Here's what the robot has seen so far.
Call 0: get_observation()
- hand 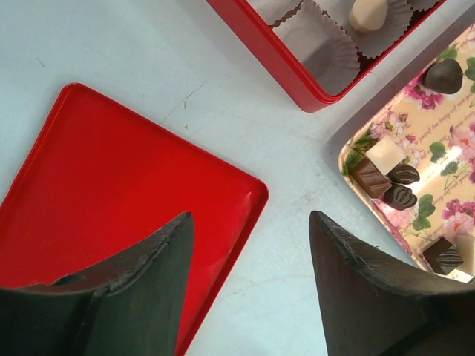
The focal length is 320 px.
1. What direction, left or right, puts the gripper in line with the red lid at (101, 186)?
left
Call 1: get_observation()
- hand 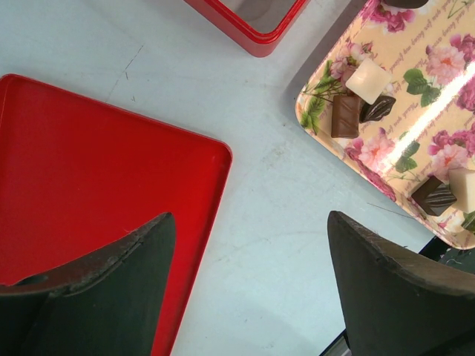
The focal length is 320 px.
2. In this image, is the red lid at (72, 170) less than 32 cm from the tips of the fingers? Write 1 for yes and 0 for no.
1
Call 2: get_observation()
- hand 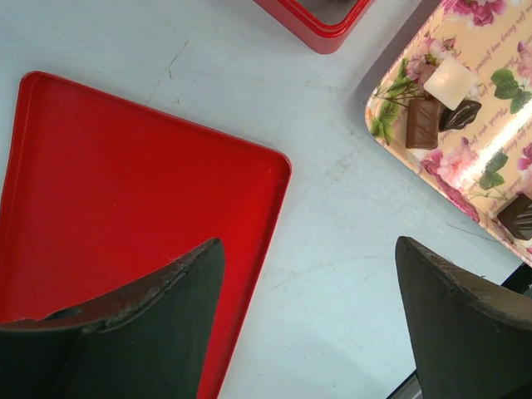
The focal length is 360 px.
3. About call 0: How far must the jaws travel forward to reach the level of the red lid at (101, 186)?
~9.5 cm
